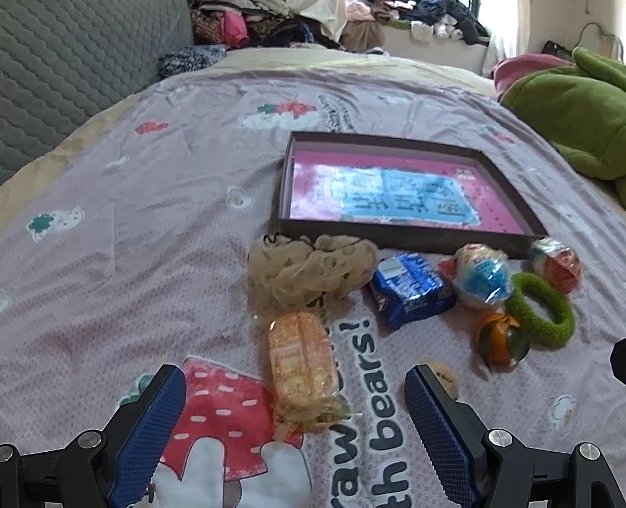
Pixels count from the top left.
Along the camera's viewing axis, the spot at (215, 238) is 12.3 inches out.
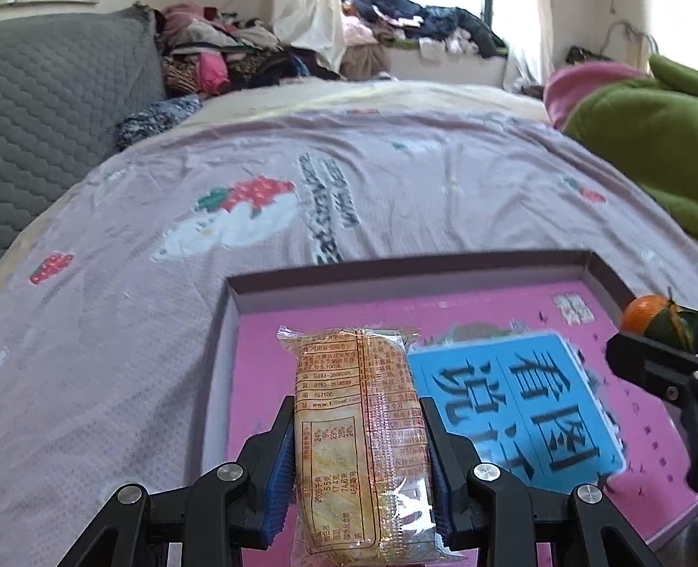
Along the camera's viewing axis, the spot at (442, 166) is 17.0 inches out.
